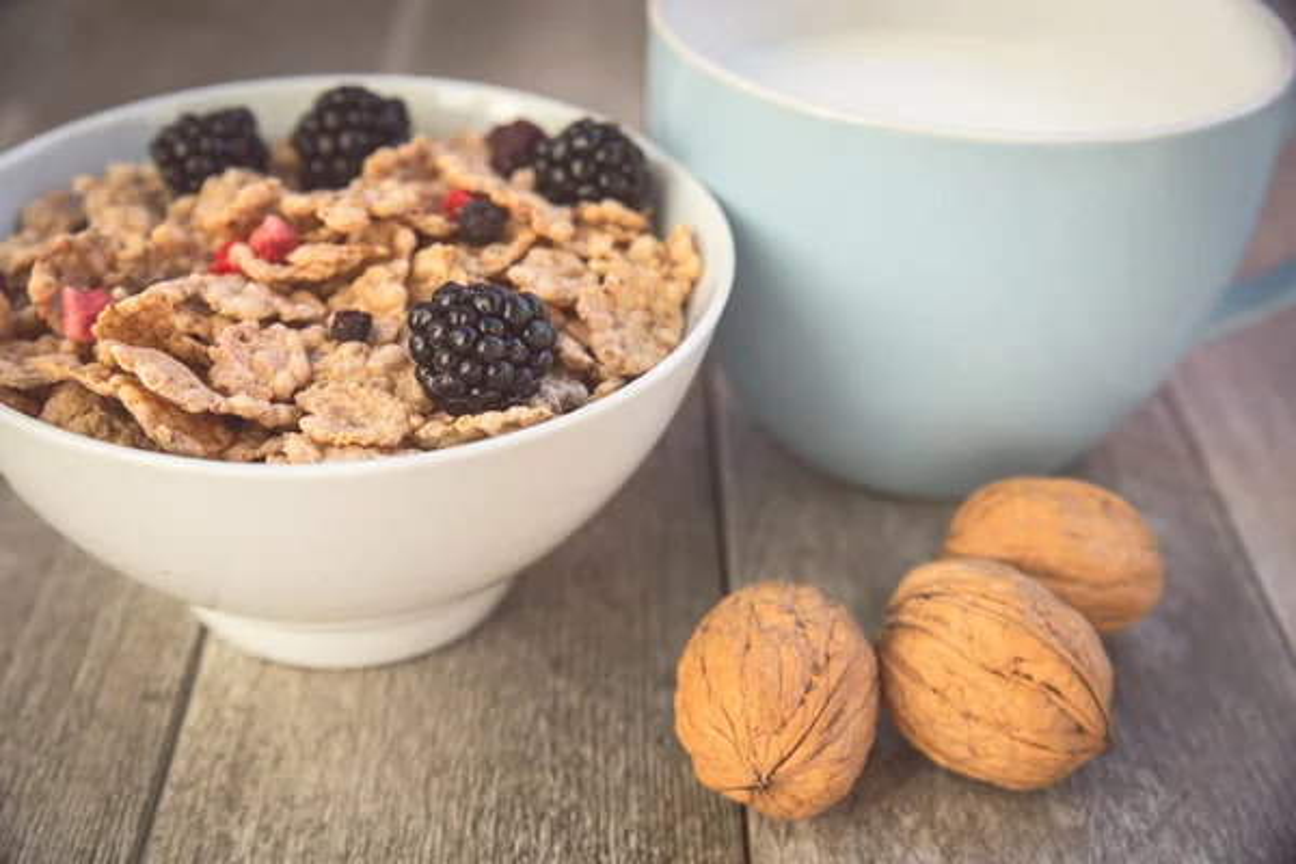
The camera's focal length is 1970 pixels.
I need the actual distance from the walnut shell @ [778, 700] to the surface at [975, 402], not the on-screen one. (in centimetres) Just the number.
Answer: 9.7
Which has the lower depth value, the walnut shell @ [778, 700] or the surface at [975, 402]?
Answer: walnut shell @ [778, 700]
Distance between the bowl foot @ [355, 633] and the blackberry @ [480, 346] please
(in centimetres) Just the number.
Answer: 6.9
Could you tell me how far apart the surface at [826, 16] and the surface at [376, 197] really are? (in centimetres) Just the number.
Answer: 12.1
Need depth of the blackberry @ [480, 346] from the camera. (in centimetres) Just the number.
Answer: 33.6
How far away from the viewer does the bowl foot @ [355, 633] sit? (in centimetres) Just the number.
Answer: 37.2
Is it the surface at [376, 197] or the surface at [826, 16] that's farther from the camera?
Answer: surface at [826, 16]
